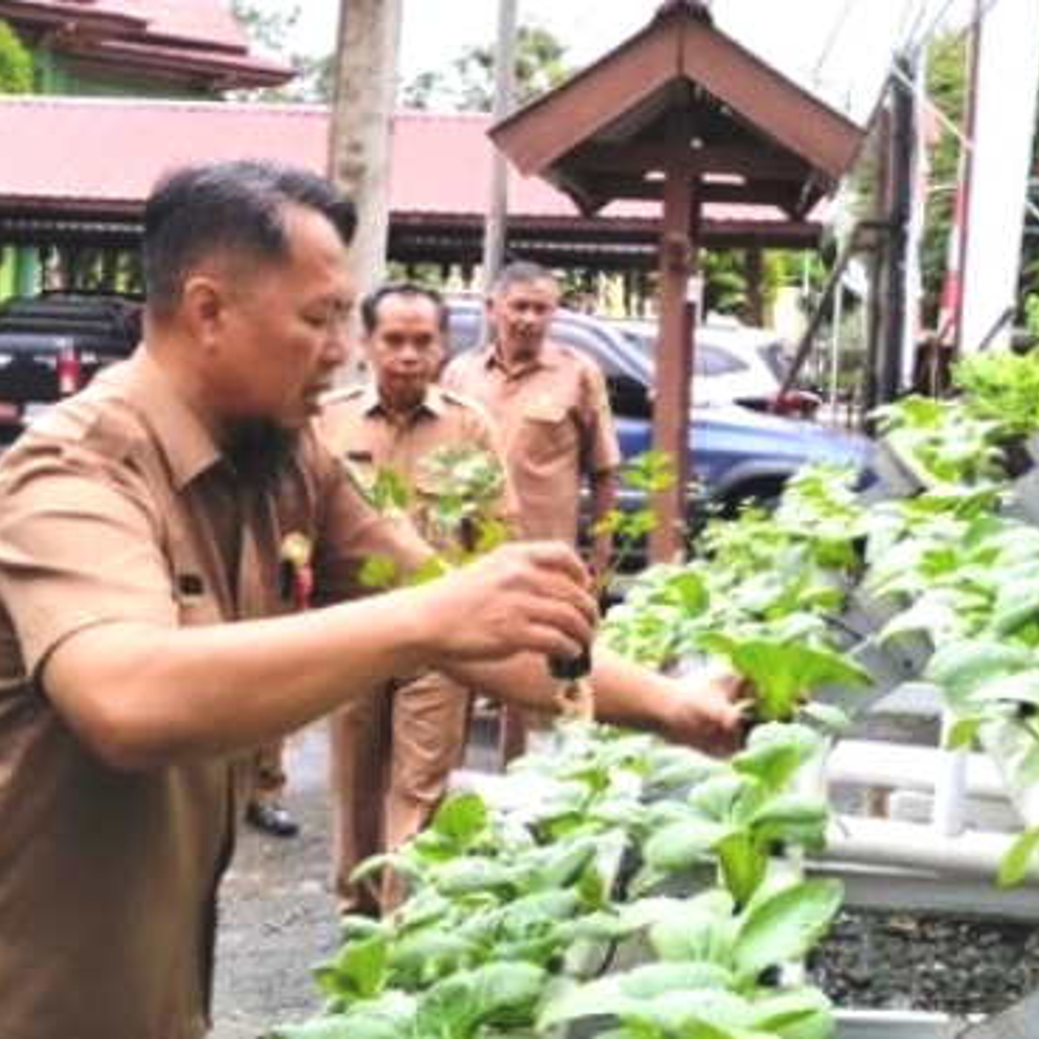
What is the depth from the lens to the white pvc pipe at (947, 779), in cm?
303.3
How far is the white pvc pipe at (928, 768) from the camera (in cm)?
419.9
